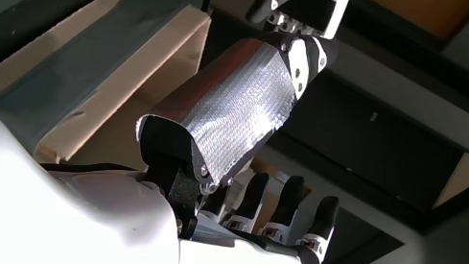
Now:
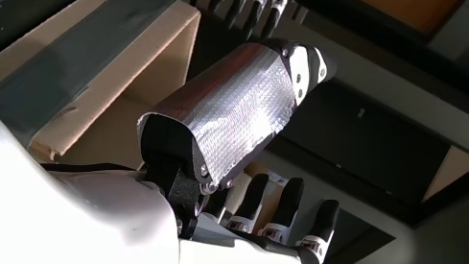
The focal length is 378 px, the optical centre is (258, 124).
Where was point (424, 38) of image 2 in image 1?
[438, 44]
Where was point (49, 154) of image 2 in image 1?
[55, 158]
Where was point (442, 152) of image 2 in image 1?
[454, 158]
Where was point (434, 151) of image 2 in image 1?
[445, 156]
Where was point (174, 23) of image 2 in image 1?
[183, 28]
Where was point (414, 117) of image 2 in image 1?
[427, 123]
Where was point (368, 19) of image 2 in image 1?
[382, 25]
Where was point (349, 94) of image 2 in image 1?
[361, 97]
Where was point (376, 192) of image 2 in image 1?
[385, 197]
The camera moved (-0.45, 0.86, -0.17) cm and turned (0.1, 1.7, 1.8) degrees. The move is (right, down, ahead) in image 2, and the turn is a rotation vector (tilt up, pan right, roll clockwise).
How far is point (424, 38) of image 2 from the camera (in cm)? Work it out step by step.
In image 1: (438, 44)
Lens distortion: small
With the camera's turn undone = (438, 44) rotated by (-0.1, -1.7, -1.8) degrees = (422, 40)
Parallax in x = 422 - 424 = -2 px, too small to triangulate
Depth ≈ 220.2 cm
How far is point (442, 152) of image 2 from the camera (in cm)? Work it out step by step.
In image 1: (454, 158)
Lens distortion: small
With the camera's turn undone = (454, 158) rotated by (-0.1, -1.7, -1.8) degrees = (441, 152)
Parallax in x = 441 - 442 = -1 px, too small to triangulate
Depth ≈ 259.0 cm
